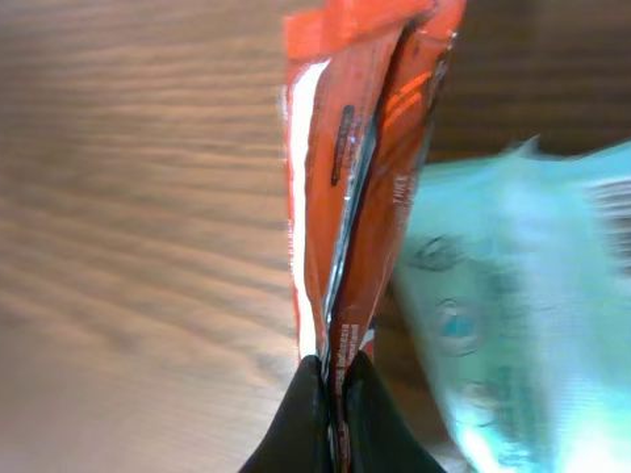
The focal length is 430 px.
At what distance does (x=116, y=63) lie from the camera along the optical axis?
18.4 cm

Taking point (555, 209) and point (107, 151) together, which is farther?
point (107, 151)

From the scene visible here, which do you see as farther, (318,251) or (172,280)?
(172,280)

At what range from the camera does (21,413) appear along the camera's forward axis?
0.234 meters

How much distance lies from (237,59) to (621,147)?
128 mm

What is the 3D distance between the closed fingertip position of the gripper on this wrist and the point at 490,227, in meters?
0.056

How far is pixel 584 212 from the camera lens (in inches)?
3.92

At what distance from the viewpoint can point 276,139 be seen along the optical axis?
0.156 meters

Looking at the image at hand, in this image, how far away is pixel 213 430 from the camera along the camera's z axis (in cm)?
18.1

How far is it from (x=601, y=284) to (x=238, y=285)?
121 millimetres

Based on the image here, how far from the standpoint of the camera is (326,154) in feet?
0.260

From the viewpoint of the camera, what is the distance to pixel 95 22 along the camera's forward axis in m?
0.186

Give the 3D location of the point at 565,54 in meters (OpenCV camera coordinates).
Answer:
(0.070, -0.051, 0.117)

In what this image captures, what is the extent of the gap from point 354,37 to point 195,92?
104 mm

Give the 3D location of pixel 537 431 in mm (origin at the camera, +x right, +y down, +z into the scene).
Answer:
(51, 45, 97)

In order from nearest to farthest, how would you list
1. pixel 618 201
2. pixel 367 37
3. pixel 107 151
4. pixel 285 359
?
pixel 367 37
pixel 618 201
pixel 285 359
pixel 107 151

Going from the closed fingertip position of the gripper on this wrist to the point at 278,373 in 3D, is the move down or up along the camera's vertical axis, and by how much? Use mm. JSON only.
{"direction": "down", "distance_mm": 19}

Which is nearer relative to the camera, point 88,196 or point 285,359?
point 285,359

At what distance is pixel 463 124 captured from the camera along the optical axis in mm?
129

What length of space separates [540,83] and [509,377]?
0.082m

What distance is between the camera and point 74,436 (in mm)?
218

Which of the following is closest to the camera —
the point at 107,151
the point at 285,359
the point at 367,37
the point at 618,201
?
the point at 367,37

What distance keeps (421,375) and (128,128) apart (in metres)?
0.155

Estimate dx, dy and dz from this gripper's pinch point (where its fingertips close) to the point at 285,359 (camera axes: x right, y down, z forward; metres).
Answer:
(-0.013, 0.012, 0.068)

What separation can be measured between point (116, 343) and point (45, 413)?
0.232ft

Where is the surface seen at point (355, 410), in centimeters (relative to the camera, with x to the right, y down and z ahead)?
(0.6, 2.8, 6.7)

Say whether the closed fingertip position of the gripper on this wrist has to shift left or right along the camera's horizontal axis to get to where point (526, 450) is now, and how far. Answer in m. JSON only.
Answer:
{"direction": "right", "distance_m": 0.047}
